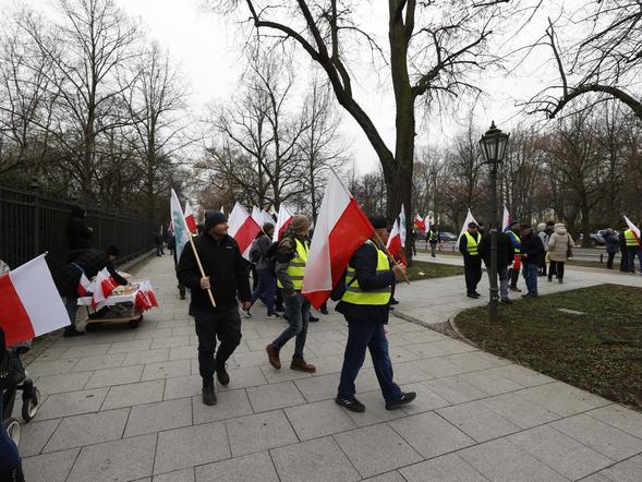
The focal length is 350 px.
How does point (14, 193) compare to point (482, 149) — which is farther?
point (482, 149)

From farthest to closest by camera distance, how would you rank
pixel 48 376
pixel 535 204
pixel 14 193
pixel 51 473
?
pixel 535 204 > pixel 14 193 > pixel 48 376 > pixel 51 473

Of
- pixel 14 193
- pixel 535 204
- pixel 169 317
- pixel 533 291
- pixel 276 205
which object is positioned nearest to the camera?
pixel 14 193

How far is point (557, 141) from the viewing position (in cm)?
3120

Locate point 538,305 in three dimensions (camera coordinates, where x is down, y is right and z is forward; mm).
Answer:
(1490, 5004, 8079)

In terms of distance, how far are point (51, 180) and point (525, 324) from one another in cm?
1590

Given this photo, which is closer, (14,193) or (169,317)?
(14,193)

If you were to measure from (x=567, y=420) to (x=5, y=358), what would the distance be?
4524 millimetres

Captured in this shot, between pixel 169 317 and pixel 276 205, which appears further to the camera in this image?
pixel 276 205

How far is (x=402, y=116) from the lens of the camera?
13917 millimetres

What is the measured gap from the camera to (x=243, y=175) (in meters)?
29.6

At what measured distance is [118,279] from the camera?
631cm

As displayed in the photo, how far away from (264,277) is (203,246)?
383cm

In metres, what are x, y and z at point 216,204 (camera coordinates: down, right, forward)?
(-4.33, -12.41, 41.40)

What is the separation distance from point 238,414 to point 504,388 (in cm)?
295

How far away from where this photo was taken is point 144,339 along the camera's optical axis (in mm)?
5762

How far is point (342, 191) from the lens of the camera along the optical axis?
3.60m

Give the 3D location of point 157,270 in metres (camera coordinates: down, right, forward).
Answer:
(1.32, -7.17, 15.29)

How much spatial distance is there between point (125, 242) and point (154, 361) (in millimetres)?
13202

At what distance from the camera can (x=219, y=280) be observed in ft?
11.8

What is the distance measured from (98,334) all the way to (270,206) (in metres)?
23.9

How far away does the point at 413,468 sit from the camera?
8.60ft

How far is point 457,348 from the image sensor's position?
5415mm
